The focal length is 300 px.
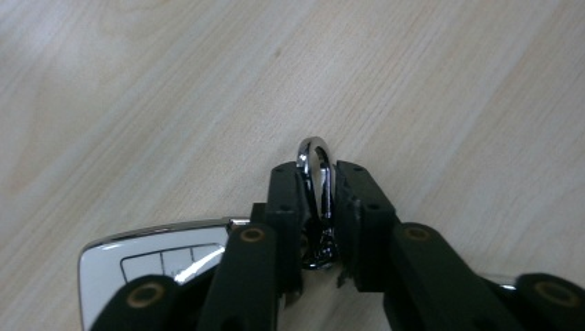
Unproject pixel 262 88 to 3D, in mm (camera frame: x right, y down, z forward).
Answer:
(-12, -31, 121)

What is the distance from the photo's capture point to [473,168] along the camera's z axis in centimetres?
11.1

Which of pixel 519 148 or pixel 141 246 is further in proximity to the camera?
pixel 519 148

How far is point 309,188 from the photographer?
0.092 metres

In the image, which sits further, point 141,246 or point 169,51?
point 169,51

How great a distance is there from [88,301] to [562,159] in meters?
0.166

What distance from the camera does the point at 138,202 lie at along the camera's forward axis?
117mm

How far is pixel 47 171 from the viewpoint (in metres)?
0.122

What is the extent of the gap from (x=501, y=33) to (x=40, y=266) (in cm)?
20.3

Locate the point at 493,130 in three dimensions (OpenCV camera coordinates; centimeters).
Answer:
(7.6, -1.3, 11.3)

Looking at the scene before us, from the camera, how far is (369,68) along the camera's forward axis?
0.119 m

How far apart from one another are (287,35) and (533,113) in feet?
0.328

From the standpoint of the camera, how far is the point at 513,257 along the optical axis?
10.6 centimetres

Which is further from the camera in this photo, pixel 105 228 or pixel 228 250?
pixel 105 228

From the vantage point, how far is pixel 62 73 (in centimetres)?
12.8

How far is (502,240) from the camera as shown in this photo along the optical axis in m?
0.107

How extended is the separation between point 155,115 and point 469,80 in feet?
0.413

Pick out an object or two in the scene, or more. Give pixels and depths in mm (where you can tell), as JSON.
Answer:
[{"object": "pale button panel", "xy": [155, 262], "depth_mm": 84}, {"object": "shiny chrome metal ring", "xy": [315, 181]}]
